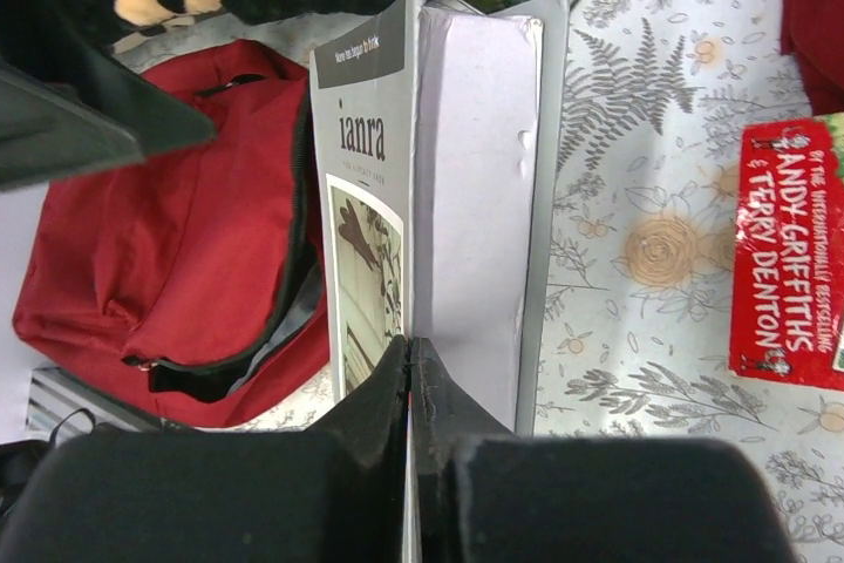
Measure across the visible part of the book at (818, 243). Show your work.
Actual size ≈ 12.7 cm
Edge pixels: (818, 117), (818, 386)
Apparent size = 386 − 117 = 269 px
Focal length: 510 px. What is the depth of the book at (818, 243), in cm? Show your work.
Depth = focal length × actual size / apparent size = 510 × 12.7 / 269 = 24.1 cm
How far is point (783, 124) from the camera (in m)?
0.245
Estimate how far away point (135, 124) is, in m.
0.312
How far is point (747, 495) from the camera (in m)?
0.032
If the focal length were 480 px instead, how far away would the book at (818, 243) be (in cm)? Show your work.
Depth = focal length × actual size / apparent size = 480 × 12.7 / 269 = 22.7 cm
